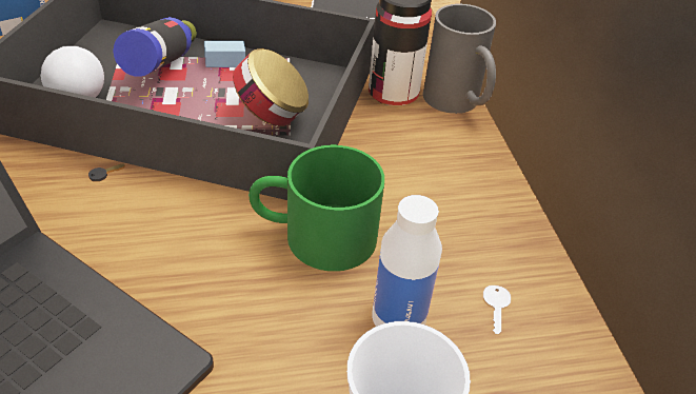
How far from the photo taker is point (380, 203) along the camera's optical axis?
0.633 meters

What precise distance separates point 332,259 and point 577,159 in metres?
0.363

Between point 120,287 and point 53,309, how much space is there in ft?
0.195

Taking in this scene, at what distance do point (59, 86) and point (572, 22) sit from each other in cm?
58.6

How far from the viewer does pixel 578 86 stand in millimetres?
822

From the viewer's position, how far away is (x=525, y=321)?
0.626 meters

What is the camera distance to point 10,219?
2.066ft

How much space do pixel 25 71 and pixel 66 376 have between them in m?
0.423

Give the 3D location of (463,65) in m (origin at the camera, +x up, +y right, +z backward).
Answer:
(0.149, 0.132, -0.799)

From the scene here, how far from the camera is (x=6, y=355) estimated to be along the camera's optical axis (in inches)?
21.84

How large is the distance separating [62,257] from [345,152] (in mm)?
273

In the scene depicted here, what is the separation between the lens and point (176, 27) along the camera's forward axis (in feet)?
2.712

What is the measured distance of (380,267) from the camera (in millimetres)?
567

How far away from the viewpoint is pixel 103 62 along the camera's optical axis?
87.3 centimetres

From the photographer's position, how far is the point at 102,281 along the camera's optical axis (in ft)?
2.012

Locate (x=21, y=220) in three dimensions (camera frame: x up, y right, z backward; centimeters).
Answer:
(-2.1, -29.6, -63.8)

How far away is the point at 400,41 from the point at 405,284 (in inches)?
13.01

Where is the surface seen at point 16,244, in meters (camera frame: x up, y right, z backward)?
(-0.043, -0.300, -0.637)
